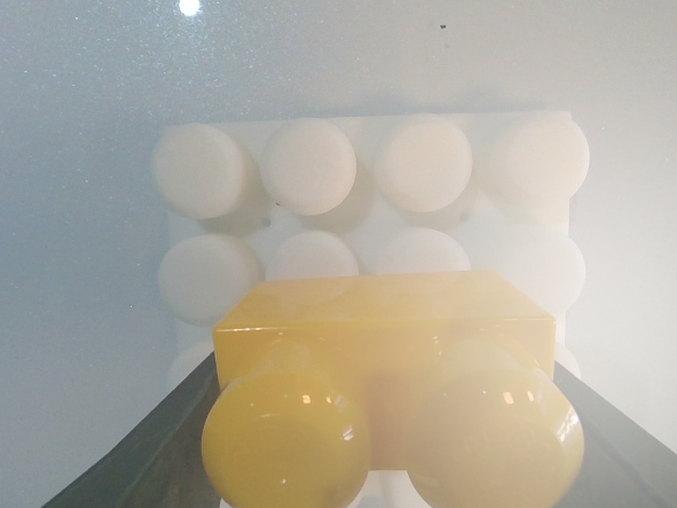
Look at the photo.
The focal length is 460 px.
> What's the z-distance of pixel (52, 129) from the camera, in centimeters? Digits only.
14.9
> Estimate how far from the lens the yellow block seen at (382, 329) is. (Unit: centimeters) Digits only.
7.7
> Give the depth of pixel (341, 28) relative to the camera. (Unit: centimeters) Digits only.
14.0
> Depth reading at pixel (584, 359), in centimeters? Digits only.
14.8
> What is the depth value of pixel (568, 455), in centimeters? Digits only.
6.2
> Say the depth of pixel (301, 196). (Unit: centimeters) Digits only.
11.8
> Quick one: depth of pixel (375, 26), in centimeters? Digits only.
13.9
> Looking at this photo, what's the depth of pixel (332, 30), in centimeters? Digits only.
14.0
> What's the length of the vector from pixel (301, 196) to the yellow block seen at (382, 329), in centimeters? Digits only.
5.3
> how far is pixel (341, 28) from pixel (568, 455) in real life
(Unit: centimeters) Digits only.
12.8
